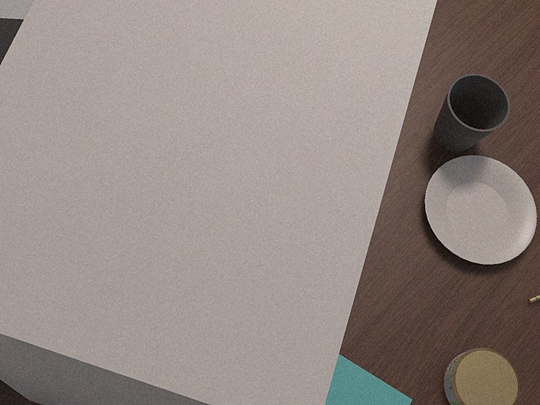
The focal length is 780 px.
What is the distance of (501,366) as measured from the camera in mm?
942

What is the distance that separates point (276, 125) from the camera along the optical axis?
485 mm

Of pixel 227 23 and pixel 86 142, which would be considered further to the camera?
pixel 227 23

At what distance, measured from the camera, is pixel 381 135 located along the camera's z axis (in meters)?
0.493

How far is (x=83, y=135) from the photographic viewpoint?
0.466 metres

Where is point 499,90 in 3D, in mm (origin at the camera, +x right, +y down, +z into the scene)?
(299, -146, 1016)

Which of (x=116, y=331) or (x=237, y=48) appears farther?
(x=237, y=48)

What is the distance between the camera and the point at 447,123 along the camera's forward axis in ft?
3.339

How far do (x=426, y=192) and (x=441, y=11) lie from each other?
301 mm

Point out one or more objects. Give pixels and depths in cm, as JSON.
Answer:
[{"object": "cup", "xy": [472, 109], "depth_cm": 107.1}, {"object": "plate", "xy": [480, 209], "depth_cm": 104.6}]

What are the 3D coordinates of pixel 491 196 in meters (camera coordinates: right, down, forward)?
(0.299, -0.008, 1.055)

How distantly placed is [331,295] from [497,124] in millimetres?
633

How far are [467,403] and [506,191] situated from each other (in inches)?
11.74

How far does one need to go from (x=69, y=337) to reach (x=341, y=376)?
57.6 cm

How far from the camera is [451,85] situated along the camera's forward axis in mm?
1005

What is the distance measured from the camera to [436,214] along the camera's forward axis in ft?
3.363

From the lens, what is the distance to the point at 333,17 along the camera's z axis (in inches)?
20.42

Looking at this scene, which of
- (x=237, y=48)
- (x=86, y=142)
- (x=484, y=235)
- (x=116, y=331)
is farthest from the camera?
(x=484, y=235)
